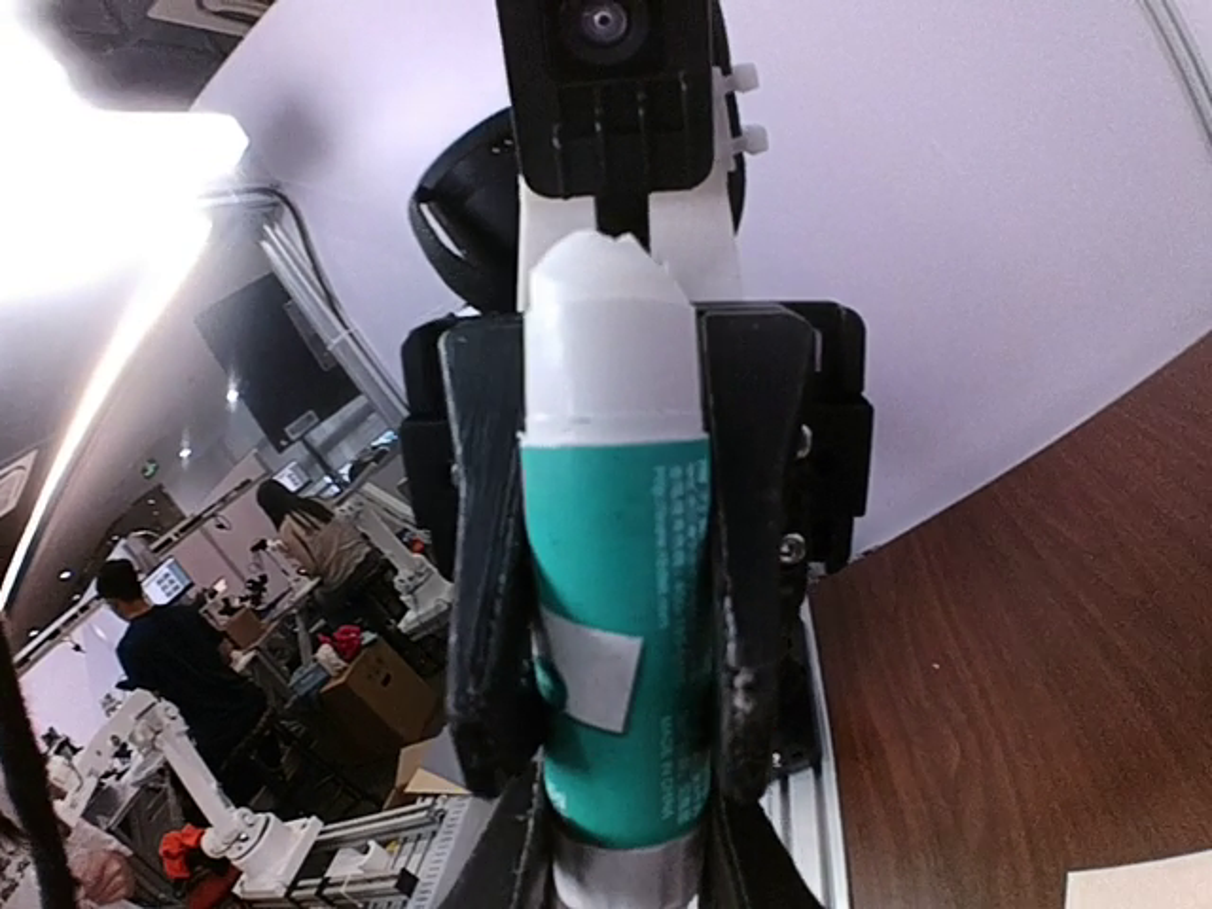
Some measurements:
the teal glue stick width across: 0.019 metres
